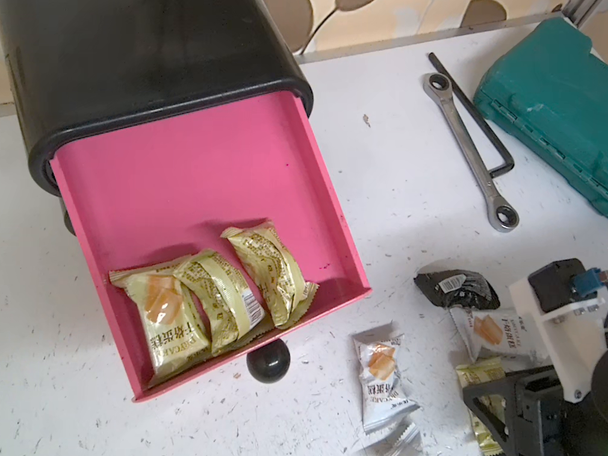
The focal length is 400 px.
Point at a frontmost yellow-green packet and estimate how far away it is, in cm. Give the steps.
Location: (271, 267)
Opposite edges: (250, 228), (302, 316)
Size in pixels = sqrt((302 - 250)^2 + (316 - 228)^2) = 102 px
True size: about 7.1 cm
Depth = focal length * true size / size in pixels = 400 * 7.1 / 102 = 27.8 cm
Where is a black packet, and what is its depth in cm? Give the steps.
Location: (456, 287)
Opposite edges: (417, 286), (495, 291)
Size in pixels = sqrt((495 - 417)^2 + (291 - 286)^2) = 78 px
True size: about 7.7 cm
Depth = focal length * true size / size in pixels = 400 * 7.7 / 78 = 39.5 cm
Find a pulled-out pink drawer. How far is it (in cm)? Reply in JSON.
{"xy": [159, 184], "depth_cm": 29.4}
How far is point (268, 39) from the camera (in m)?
0.291
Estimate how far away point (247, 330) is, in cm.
27.7
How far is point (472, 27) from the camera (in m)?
0.644
